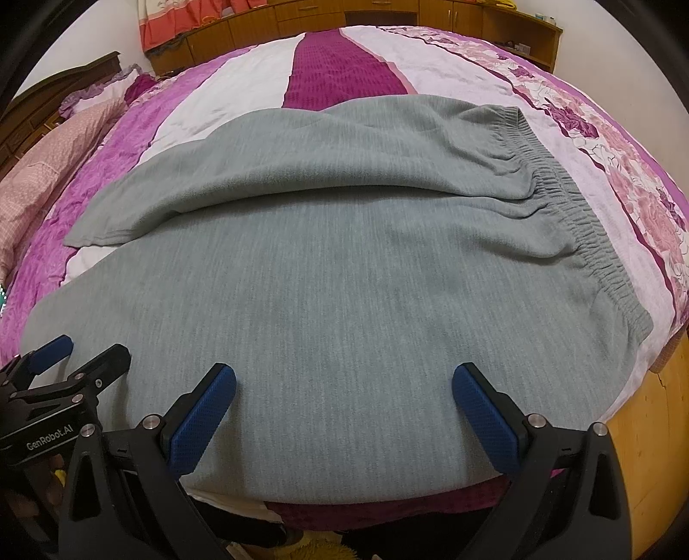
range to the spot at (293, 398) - 11.2 cm
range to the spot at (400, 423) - 10.3 cm
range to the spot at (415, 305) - 13.0 cm
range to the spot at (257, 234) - 16.1 cm
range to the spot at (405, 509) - 9.1 cm
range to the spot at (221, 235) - 16.5 cm
